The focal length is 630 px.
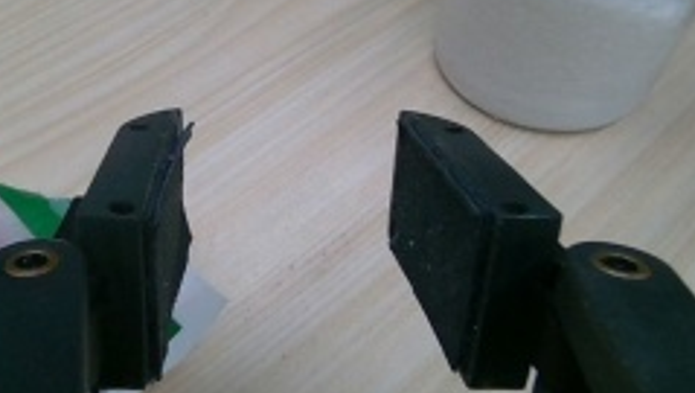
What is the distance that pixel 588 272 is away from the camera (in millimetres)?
77

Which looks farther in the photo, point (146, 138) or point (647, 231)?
point (647, 231)

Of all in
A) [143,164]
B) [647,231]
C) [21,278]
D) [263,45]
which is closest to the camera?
[21,278]

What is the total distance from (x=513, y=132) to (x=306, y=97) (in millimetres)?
76

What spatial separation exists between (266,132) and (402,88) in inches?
2.21

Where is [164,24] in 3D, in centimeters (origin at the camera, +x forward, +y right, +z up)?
(26.0, -7.9, 7.4)

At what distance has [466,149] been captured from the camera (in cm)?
9.8

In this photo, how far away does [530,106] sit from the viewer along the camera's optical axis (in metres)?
0.226

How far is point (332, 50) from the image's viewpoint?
0.841 ft

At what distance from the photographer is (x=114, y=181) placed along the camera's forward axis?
8.2 cm

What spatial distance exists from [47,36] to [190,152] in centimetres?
9.4

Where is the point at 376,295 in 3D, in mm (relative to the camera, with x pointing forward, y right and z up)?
(195, 8, -29)

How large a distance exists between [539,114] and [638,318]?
0.549 ft

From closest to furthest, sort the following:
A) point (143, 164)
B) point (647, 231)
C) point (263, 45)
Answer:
1. point (143, 164)
2. point (647, 231)
3. point (263, 45)

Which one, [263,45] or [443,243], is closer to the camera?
[443,243]

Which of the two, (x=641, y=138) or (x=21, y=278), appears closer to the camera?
(x=21, y=278)

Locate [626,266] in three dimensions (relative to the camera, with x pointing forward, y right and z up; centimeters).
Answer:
(8.0, 3.2, -0.8)

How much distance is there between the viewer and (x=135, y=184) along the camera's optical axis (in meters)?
0.082

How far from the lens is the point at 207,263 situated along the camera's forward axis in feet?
0.644

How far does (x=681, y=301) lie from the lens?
0.074 meters

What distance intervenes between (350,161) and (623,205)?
0.090m

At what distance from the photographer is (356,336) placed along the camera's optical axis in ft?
0.614

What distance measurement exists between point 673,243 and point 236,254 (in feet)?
0.448
